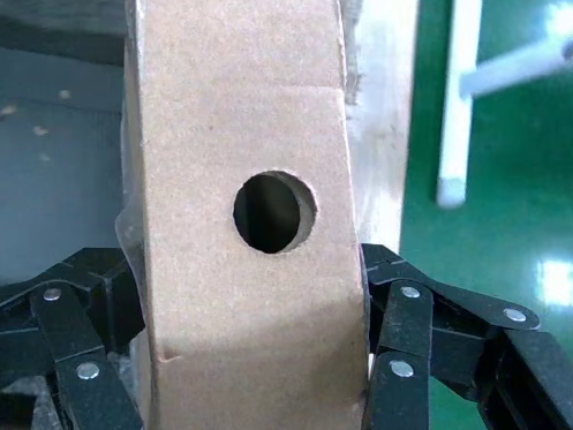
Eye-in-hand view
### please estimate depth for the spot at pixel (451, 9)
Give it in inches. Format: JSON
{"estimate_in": 18.7}

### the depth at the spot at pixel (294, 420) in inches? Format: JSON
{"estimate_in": 4.6}

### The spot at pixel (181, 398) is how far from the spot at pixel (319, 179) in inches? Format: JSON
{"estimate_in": 2.3}

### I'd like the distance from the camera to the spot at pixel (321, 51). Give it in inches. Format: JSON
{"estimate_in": 4.8}

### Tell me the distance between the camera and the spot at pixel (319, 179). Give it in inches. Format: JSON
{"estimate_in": 4.7}

